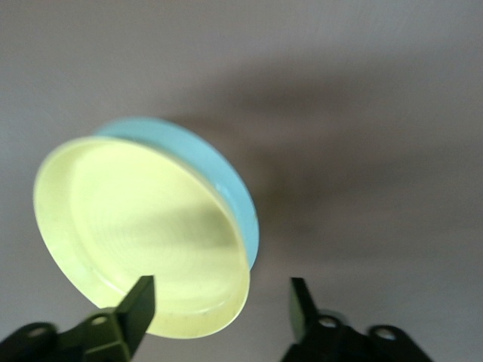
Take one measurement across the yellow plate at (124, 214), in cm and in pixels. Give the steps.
Physical size ≈ 18.1 cm
Opposite edges: (36, 180), (247, 289)
Apparent size = √((247 − 36)² + (289 − 180)²) = 237 px
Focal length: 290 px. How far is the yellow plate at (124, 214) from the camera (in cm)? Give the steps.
Distance from the camera = focal length × physical size / apparent size = 290 × 18.1 / 237 = 22.1 cm
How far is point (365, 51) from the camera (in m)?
0.17
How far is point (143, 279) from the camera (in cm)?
14.6
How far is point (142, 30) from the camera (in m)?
0.20
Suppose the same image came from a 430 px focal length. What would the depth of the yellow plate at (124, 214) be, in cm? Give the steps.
Distance from the camera = focal length × physical size / apparent size = 430 × 18.1 / 237 = 32.8 cm
